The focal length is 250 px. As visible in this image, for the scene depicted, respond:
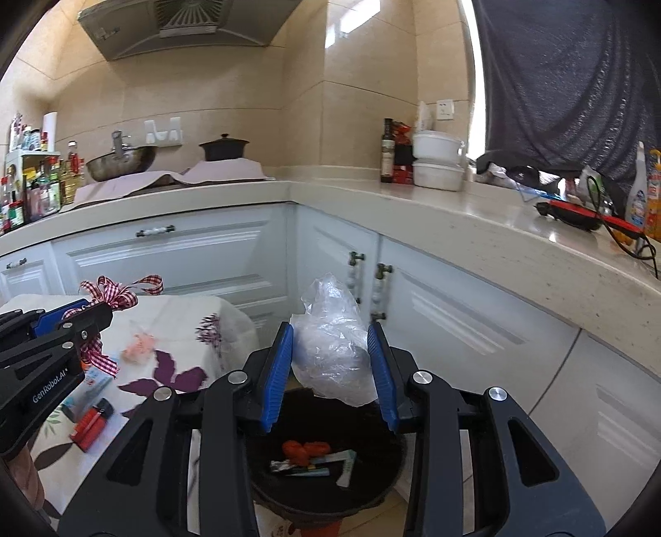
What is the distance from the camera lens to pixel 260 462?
0.363 m

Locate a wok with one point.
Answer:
[120, 161]

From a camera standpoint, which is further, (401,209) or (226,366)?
(226,366)

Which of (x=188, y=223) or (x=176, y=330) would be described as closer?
(x=176, y=330)

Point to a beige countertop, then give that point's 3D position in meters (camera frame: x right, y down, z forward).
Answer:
[475, 219], at (0.149, -0.049, 0.232)

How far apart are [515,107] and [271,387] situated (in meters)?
1.009

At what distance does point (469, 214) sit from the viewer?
0.242 m

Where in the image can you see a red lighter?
[89,427]

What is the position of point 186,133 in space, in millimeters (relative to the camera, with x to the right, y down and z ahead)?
(-677, -619, 926)

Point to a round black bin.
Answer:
(372, 492)

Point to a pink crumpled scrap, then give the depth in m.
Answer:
(140,344), 0.270 m

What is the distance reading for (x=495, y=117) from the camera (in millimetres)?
681

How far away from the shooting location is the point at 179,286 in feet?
2.146

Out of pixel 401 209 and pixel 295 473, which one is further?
pixel 295 473

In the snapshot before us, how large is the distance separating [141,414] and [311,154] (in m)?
0.916

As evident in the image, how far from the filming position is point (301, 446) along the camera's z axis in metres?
0.409

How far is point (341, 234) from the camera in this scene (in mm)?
540

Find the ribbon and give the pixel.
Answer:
(117, 291)

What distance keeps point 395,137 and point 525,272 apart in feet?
2.488

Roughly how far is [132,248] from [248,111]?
0.862 m

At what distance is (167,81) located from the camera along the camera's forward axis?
30.54 inches

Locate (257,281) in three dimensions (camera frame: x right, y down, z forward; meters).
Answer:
(-0.233, 0.049, 0.782)

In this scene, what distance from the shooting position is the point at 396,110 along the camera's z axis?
85.8 centimetres
